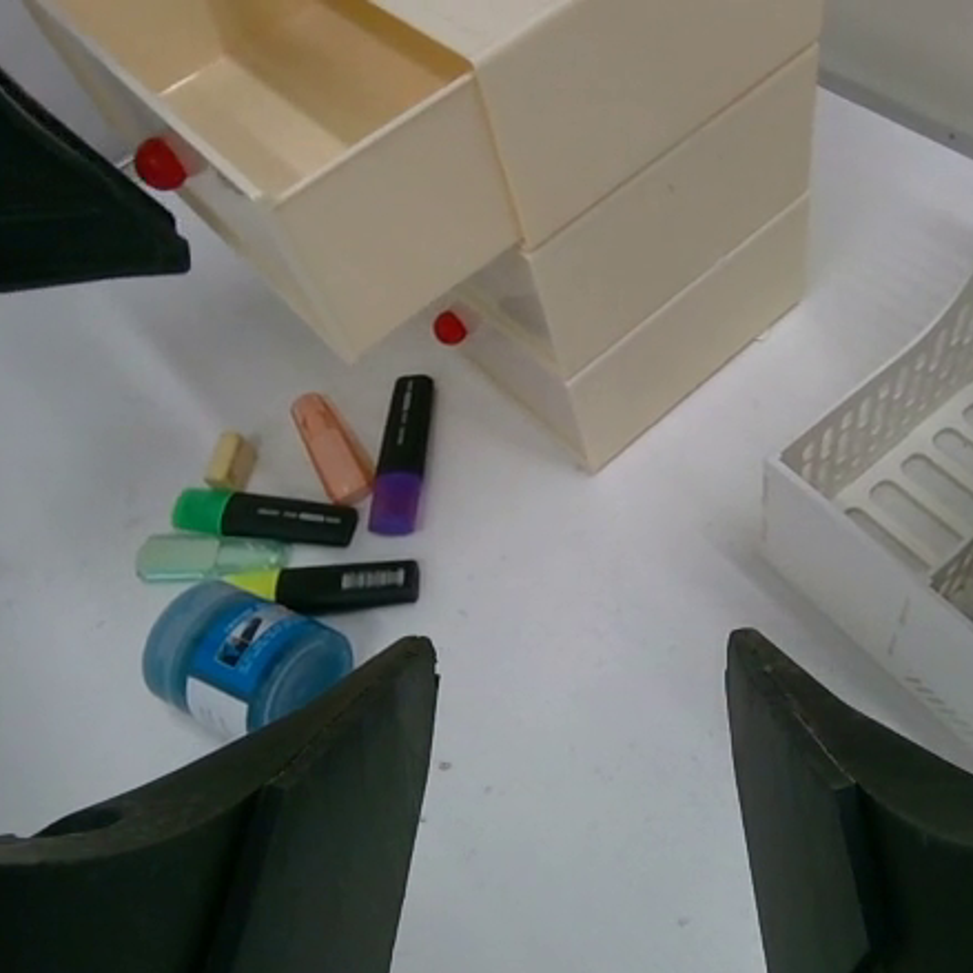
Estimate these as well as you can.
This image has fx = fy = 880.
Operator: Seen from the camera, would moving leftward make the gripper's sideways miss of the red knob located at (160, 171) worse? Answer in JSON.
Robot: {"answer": "no"}
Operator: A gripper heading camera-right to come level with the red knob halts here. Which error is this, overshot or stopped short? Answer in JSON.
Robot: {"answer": "overshot"}
